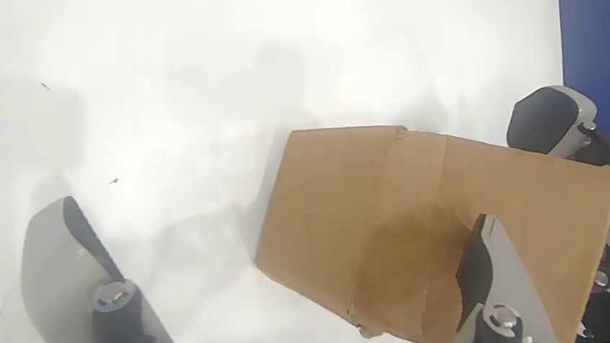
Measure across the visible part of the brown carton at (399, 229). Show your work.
Actual size ≈ 14.4 cm
Edge pixels: (271, 196), (592, 279)
Size in pixels = √((592 − 271)² + (279 − 196)²) = 332 px
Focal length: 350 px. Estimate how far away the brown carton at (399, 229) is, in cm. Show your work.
Depth = focal length × actual size ÷ size in pixels = 350 × 14.4 ÷ 332 = 15.2 cm
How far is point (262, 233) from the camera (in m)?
0.195
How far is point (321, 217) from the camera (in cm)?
16.6
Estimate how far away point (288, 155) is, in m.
0.192
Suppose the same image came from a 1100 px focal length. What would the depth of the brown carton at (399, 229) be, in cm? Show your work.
Depth = focal length × actual size ÷ size in pixels = 1100 × 14.4 ÷ 332 = 47.7 cm
